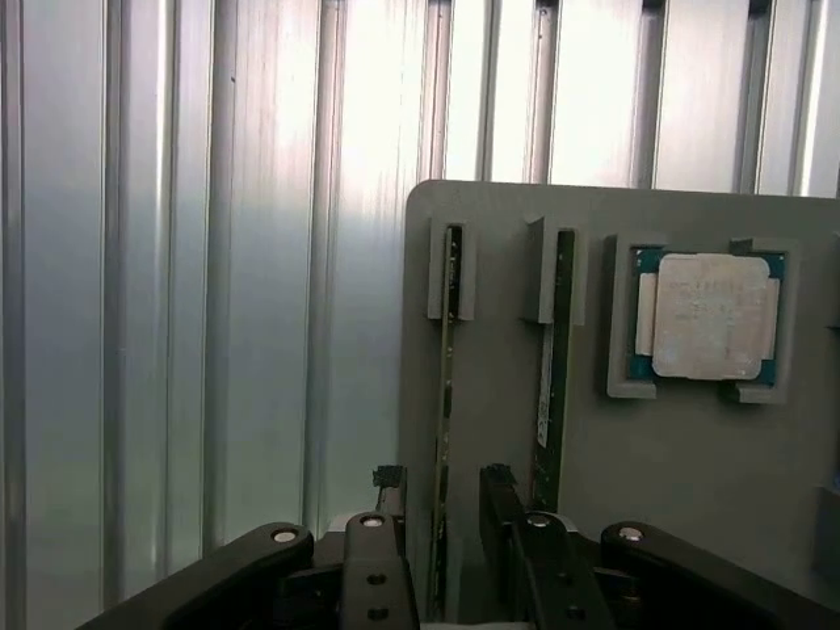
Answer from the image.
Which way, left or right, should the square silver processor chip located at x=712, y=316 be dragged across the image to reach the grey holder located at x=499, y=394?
left
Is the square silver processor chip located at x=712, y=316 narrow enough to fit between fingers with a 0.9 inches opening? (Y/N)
N
